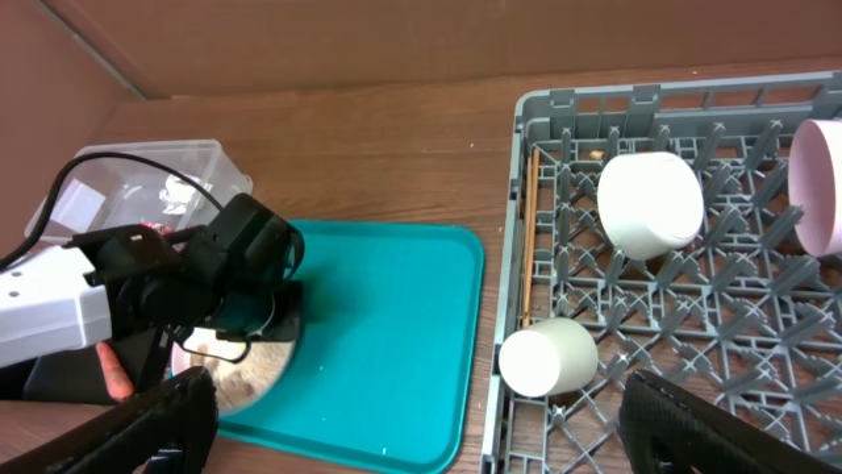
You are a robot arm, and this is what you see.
Camera view: the cup located at x=547, y=361 left or right of the gripper? Format: JSON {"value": "right"}
How far does the camera sit from the cup located at x=547, y=361, in millimetres? Format: JSON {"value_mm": 368}
